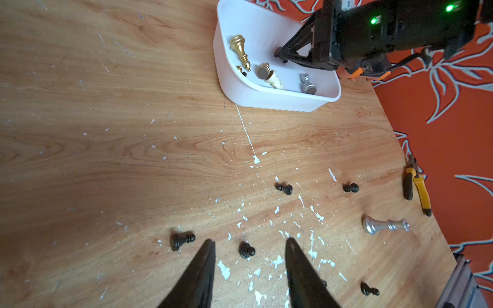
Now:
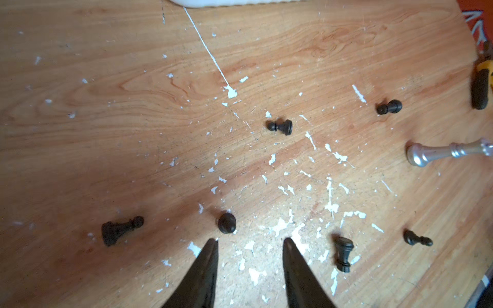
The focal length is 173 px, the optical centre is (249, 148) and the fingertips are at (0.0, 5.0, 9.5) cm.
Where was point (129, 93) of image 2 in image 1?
[198, 150]
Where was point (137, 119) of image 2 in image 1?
[200, 167]
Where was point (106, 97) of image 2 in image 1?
[185, 150]
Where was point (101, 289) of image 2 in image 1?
[158, 285]
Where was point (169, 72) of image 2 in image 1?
[223, 141]
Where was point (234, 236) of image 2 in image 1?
[248, 262]
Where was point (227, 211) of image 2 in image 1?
[245, 242]
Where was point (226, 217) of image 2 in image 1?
[244, 246]
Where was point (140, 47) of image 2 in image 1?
[208, 123]
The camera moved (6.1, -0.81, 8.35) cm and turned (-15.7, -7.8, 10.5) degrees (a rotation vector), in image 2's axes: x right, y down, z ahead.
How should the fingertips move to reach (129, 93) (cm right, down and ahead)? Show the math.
Match in image 1: (198, 150)
Lens distortion: small
Corrected for the turn = (198, 150) rotated by (15.7, 7.8, -10.5) degrees = (219, 110)
Disparity in x = 219 − 129 = 90 px
Pixels from centre = 219 − 249 = -30 px
Depth = (focal length × move right − pixels from centre × move ahead) / disparity = (173 × 6.1 − (-30) × 8.35) / 90 = (1055.3 − (-250.5)) / 90 = 1305.8 / 90 = 14.5 cm
Right of the camera ≈ -10.1 cm
Down from the camera ≈ -4.4 cm
Offset = (right, down, depth) − fingertips = (-10.1, -4.4, 14.5) − (0.0, 5.0, 9.5) = (-10.1, -9.4, 5.0) cm
Is that point where the fingertips would close? no
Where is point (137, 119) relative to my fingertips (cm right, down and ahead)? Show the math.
Match in image 1: (200, 167)
Lens distortion: small
Corrected for the turn = (200, 167) rotated by (15.7, 7.8, -10.5) degrees = (224, 126)
Disparity in x = 224 − 137 = 87 px
Pixels from centre = 224 − 249 = -25 px
Depth = (focal length × move right − pixels from centre × move ahead) / disparity = (173 × 6.1 − (-25) × 8.35) / 87 = (1055.3 − (-208.75)) / 87 = 1264.05 / 87 = 14.5 cm
Right of the camera ≈ -9.4 cm
Down from the camera ≈ -2.3 cm
Offset = (right, down, depth) − fingertips = (-9.4, -2.3, 14.5) − (0.0, 5.0, 9.5) = (-9.4, -7.3, 5.0) cm
Is that point where the fingertips would close? no
